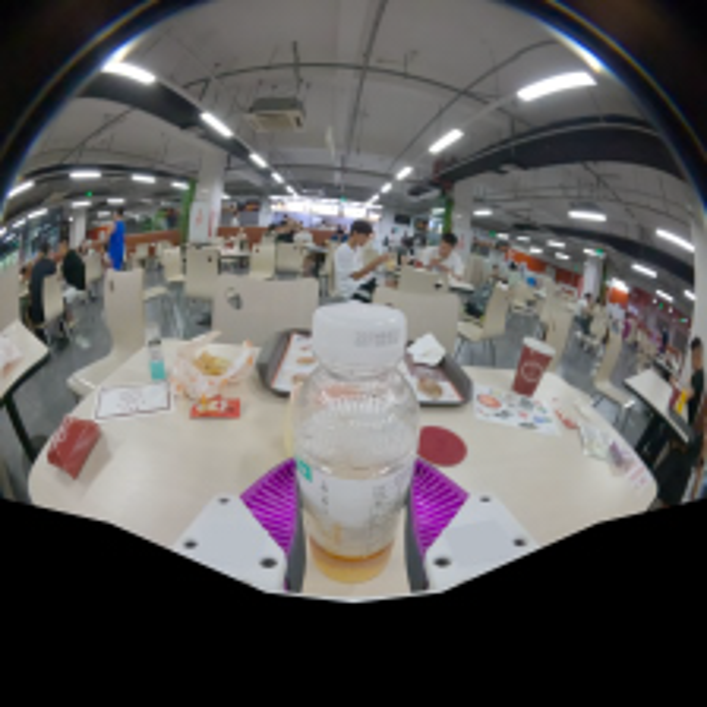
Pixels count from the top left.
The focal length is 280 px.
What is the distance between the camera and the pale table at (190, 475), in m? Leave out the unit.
0.27
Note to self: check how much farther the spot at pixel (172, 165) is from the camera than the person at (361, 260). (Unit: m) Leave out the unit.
2.19
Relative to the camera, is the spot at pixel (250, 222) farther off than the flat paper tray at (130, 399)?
yes
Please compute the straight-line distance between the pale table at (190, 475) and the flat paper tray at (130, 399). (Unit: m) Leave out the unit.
0.22
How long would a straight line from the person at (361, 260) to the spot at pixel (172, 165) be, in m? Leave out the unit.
6.91
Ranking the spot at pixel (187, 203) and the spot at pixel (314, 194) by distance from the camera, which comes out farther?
spot at pixel (314, 194)
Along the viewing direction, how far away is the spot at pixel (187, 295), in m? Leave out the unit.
2.02
